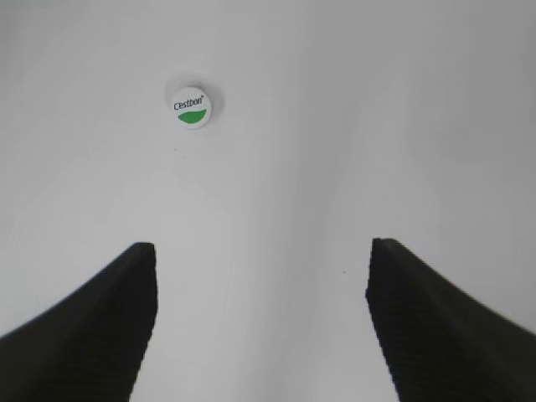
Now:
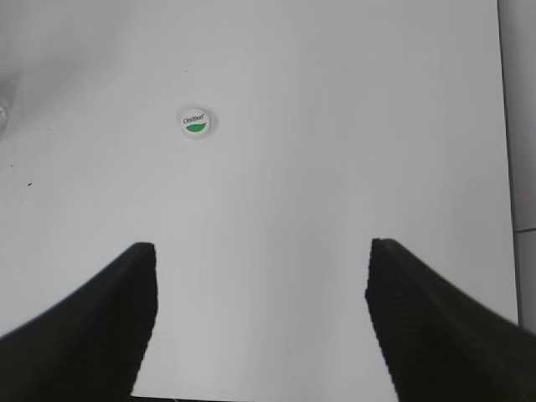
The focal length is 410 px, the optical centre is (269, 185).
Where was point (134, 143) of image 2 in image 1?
[106, 135]
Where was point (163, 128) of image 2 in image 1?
[146, 113]
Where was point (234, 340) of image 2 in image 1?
[240, 379]
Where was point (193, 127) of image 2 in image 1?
[189, 116]
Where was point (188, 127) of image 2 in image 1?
[181, 116]
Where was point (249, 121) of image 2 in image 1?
[268, 103]
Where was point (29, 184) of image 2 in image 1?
out of view
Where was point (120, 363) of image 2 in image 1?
on the gripper
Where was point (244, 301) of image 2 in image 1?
[254, 337]
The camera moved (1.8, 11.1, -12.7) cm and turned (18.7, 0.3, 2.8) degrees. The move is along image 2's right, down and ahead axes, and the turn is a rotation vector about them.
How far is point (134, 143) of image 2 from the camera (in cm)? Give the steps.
In image 1: (106, 135)
Lens distortion: small
Corrected for the turn = (106, 135) rotated by (-18.7, -0.3, -2.8) degrees = (102, 279)
Parallax in y = 279 − 143 = 136 px
Pixels from centre = 279 − 185 = 94 px
Depth = (focal length × move down − pixels from centre × move ahead) ÷ parallax = (410 × 11.1 − 94 × (-12.7)) ÷ 136 = (4551 − (-1193.8)) ÷ 136 = 5744.8 ÷ 136 = 42.2 cm
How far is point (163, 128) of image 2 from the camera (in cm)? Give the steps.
In image 1: (146, 113)
Lens distortion: small
Corrected for the turn = (146, 113) rotated by (-18.7, -0.3, -2.8) degrees = (144, 254)
Parallax in y = 254 − 128 = 126 px
Pixels from centre = 254 − 185 = 69 px
Depth = (focal length × move down − pixels from centre × move ahead) ÷ parallax = (410 × 11.1 − 69 × (-12.7)) ÷ 126 = (4551 − (-876.3)) ÷ 126 = 5427.3 ÷ 126 = 43.1 cm
